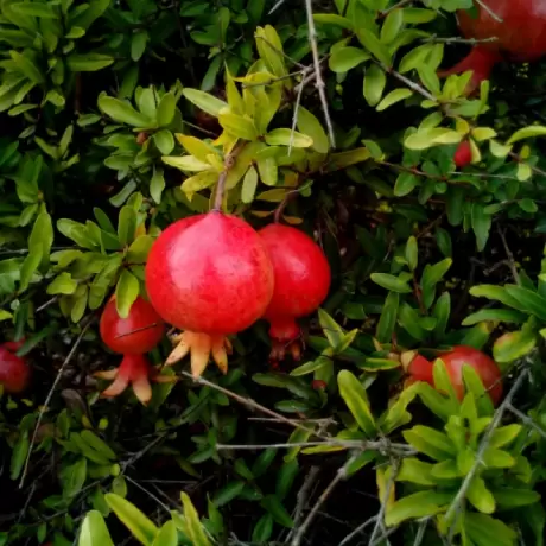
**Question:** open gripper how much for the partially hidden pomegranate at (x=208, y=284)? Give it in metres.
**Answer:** 0.059 meters

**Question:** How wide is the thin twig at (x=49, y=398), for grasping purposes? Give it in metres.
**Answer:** 0.002 meters

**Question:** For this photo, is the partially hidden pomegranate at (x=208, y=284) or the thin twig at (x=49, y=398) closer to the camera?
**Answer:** The partially hidden pomegranate

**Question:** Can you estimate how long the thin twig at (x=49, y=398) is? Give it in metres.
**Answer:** 0.100 meters

